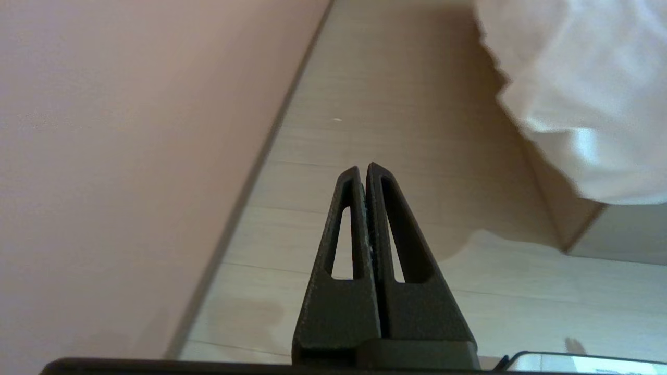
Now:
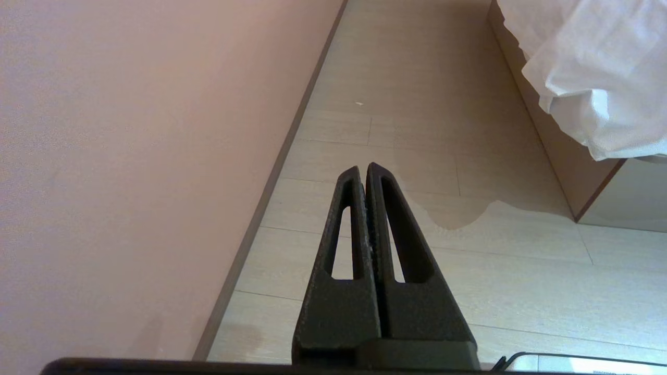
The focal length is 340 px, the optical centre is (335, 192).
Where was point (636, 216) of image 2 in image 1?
[630, 248]
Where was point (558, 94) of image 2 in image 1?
[540, 129]
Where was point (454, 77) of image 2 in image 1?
[439, 90]
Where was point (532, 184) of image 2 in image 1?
[518, 210]
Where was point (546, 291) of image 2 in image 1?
[532, 337]
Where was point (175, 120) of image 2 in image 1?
[88, 172]
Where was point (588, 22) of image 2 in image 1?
[571, 48]
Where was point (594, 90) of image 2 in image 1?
[578, 129]
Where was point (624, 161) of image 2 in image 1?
hidden
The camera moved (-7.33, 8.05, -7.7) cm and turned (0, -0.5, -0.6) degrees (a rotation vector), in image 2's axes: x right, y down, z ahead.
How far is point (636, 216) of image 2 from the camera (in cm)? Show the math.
Same point in image 1: (630, 248)
Lens distortion: small
Corrected for the turn = (630, 248) rotated by (0, 0.5, 0.6) degrees = (635, 252)
Parallax in y = 252 − 216 = 36 px
Pixels from centre = 252 − 192 = 60 px
Depth = (focal length × move down − pixels from centre × move ahead) / parallax = (340 × 8.05 − 60 × (-7.7)) / 36 = (2737 − (-462)) / 36 = 3199 / 36 = 88.9 cm
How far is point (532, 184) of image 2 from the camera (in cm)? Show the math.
Same point in image 1: (518, 210)
Lens distortion: small
Corrected for the turn = (518, 210) rotated by (0, 0.5, 0.6) degrees = (522, 212)
Parallax in y = 212 − 184 = 28 px
Pixels from centre = 212 − 192 = 20 px
Depth = (focal length × move down − pixels from centre × move ahead) / parallax = (340 × 8.05 − 20 × (-7.7)) / 28 = (2737 − (-154)) / 28 = 2891 / 28 = 103.2 cm
